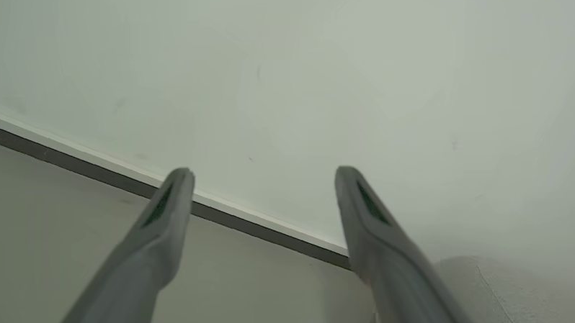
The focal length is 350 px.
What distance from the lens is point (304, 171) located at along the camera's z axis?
772 mm

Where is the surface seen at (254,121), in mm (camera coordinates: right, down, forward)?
(-65, -79, 691)

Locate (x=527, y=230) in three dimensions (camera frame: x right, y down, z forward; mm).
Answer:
(610, 176, 938)

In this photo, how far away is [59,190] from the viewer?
66.5 centimetres

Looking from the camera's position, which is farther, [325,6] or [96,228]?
[96,228]

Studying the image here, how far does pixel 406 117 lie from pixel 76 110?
2.121 feet

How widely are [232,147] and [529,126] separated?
614 millimetres

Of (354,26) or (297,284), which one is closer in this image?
(354,26)

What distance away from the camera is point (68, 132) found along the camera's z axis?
661 mm

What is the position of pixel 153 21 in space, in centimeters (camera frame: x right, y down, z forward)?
(-22.5, -23.5, 56.3)

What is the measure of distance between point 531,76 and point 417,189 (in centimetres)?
31.3

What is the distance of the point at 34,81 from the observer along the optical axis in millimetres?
596

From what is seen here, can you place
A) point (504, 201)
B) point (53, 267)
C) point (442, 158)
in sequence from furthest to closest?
point (504, 201)
point (442, 158)
point (53, 267)

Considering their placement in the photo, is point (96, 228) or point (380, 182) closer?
point (96, 228)

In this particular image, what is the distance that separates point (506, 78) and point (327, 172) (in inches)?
15.17

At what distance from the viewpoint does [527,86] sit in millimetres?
700

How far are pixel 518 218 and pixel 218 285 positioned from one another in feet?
2.440

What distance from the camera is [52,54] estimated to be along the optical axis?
572mm

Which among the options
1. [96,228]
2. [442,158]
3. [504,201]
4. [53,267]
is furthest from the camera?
[504,201]

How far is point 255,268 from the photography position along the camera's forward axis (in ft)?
2.614

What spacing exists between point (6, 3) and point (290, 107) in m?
0.517

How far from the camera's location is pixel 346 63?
2.097 ft

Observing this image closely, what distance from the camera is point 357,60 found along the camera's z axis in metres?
0.638
